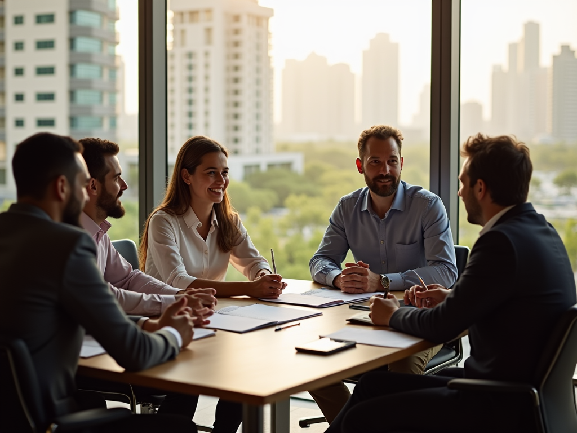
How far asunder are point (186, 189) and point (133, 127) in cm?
128

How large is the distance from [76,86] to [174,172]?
203 cm

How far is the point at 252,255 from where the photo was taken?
3199 millimetres

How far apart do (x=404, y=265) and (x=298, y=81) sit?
6.36 ft

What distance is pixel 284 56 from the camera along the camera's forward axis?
183 inches

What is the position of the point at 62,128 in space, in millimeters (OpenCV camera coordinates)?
(-1671, -651, 4816)

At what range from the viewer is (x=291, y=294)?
9.28ft

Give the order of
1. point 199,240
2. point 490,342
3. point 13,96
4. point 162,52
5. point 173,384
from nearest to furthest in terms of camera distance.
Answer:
point 173,384
point 490,342
point 199,240
point 162,52
point 13,96

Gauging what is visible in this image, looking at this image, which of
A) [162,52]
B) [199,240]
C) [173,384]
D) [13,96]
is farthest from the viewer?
[13,96]

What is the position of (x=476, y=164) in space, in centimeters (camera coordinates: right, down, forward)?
(58, -16, 201)

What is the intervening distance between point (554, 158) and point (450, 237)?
0.73m

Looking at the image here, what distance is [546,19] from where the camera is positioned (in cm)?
322

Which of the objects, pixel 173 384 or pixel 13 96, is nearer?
pixel 173 384

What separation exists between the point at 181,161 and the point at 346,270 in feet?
3.19

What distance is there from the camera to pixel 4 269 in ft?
5.32

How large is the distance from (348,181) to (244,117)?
95cm

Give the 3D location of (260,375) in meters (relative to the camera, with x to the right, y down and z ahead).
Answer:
(-0.07, 0.40, 1.64)

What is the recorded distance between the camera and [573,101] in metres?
3.25

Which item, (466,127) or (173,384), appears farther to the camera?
(466,127)

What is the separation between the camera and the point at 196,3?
466 centimetres

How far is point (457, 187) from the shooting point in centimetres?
349

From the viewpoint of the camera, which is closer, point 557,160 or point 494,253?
point 494,253

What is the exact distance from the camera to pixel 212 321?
88.2 inches
